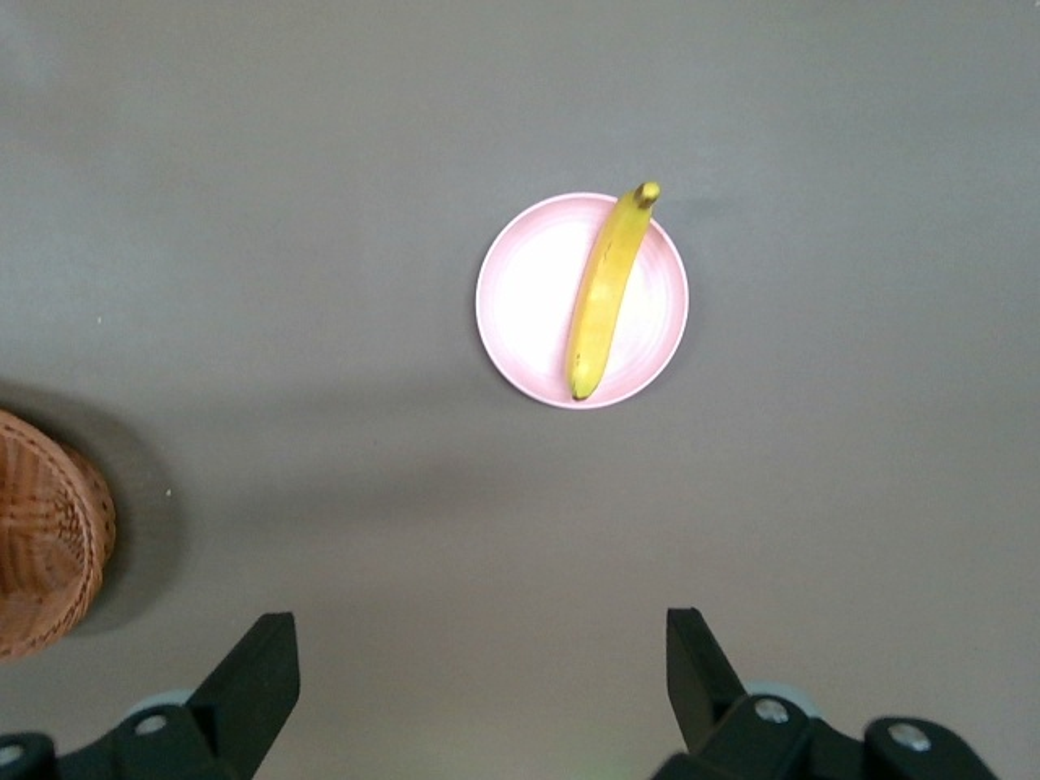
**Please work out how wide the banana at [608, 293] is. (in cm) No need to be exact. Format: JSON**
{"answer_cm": 4}

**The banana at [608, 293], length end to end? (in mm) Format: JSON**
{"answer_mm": 178}

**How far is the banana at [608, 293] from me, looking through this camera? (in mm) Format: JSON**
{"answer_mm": 556}

